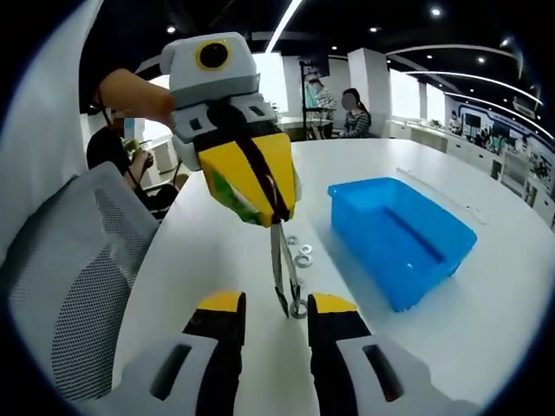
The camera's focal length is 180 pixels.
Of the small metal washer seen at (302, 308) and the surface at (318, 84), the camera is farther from the surface at (318, 84).
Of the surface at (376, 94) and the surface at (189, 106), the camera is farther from the surface at (376, 94).
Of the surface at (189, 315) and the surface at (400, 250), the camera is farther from the surface at (400, 250).
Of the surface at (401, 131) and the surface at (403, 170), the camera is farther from the surface at (401, 131).
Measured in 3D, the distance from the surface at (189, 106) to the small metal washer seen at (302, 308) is 20.1 centimeters.
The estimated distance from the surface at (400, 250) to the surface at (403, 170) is 33.7 centimeters.
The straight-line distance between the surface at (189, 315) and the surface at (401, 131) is 345.0 centimeters.
